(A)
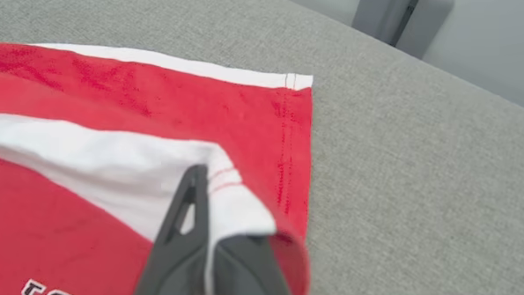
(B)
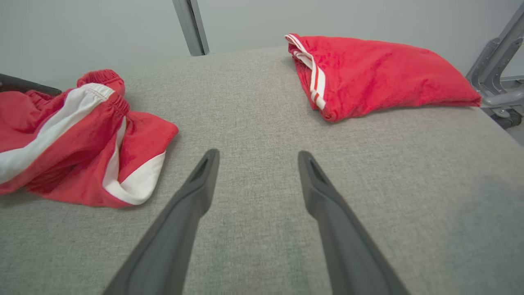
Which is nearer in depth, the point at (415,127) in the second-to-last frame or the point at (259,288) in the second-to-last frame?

point at (259,288) in the second-to-last frame

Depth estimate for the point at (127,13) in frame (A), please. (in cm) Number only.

31.6

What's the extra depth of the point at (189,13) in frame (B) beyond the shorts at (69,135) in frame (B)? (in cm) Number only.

41.3

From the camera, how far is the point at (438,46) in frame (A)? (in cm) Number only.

60.1

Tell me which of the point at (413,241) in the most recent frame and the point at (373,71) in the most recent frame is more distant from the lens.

point at (373,71) in the most recent frame

